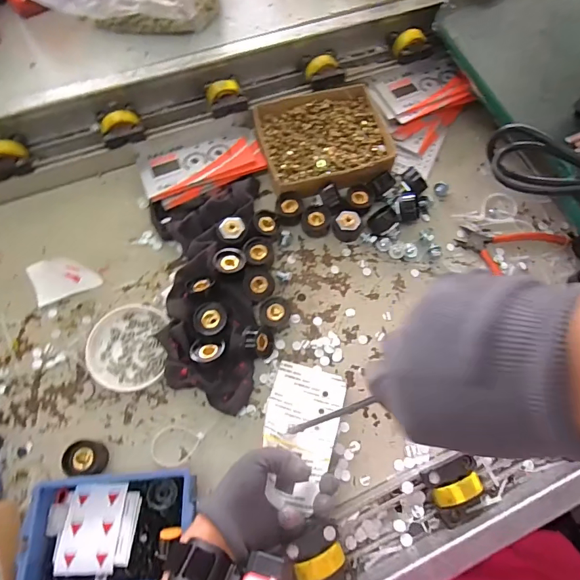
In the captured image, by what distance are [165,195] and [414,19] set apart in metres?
0.452

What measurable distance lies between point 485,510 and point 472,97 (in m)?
0.519

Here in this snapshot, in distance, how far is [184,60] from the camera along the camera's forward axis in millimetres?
541

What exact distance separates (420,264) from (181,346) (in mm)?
316

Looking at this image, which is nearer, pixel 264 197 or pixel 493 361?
pixel 493 361

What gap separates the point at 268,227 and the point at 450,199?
0.263 metres

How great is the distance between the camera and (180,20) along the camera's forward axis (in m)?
0.538

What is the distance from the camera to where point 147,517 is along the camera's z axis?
38.5 centimetres

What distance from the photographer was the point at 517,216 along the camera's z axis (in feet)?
1.780

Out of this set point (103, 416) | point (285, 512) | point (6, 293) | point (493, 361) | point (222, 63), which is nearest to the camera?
point (493, 361)

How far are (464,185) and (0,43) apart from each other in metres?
0.663

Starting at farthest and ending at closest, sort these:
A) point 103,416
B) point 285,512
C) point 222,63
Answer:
point 222,63, point 103,416, point 285,512

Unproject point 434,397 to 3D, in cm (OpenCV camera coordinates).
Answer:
(6.4, 4.7, 17.4)

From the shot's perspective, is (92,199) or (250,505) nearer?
(250,505)

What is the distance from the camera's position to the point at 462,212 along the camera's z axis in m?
0.554

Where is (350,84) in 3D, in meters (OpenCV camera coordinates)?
(0.089, -0.299, 0.582)

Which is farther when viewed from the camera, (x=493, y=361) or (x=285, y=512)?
(x=285, y=512)

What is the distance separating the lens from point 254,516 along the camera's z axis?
348 millimetres

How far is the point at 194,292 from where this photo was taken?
18.84 inches

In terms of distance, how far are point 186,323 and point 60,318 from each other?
161 millimetres

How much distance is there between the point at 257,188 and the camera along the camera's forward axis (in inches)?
22.06

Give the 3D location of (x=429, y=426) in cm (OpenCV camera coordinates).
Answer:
(6.4, 6.2, 18.0)

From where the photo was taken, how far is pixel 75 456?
0.416 m
